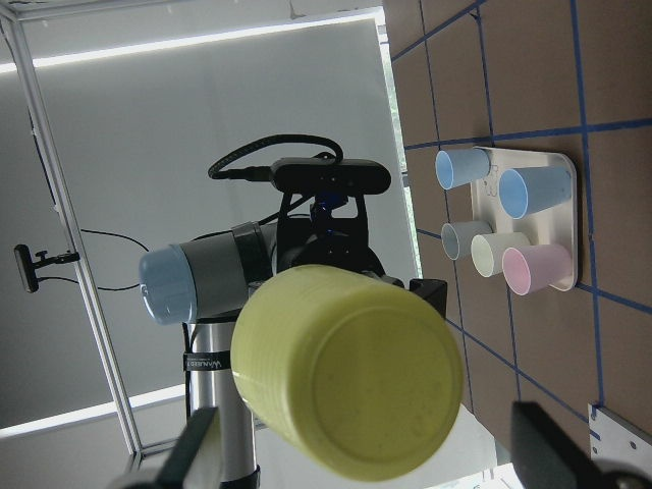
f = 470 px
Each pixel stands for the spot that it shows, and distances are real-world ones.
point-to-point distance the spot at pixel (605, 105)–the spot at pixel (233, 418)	607 millimeters
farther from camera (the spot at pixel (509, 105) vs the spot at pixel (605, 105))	The spot at pixel (509, 105)
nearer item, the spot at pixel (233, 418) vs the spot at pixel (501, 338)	The spot at pixel (233, 418)
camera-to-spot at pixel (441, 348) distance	148 millimeters
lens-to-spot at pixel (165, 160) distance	2323 millimeters
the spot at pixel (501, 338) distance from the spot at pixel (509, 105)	493 millimeters
